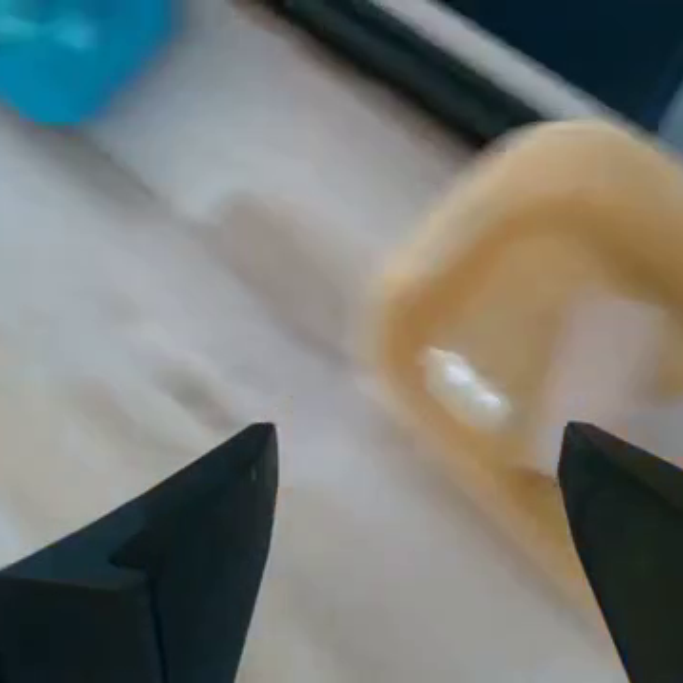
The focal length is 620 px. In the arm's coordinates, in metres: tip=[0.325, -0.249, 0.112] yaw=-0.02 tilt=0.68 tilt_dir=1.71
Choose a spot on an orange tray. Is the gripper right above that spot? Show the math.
Orange tray: at (402, 312)
Spot straight below the gripper: (427, 498)
Error right in the image ≈ -0.005 m
Error up in the image ≈ 0.057 m
Image right, in the arm's axes = (cos(yaw), sin(yaw)) = (cos(-0.02), sin(-0.02)) = (1.000, -0.020)
Image up, in the arm's axes = (-sin(yaw), cos(yaw)) = (0.020, 1.000)
Move = error right × image right + error up × image up = -0.005 × (1.000, -0.020) + 0.057 × (0.020, 1.000) = (-0.004, 0.057) m
Target = tip + move = (0.325, -0.249) + (-0.004, 0.057) = (0.321, -0.192) m
Length of the move = √((-0.004)² + 0.057²) = 0.057 m
Lined up (within 0.02 m)? 0.057 ≥ 0.02, so no
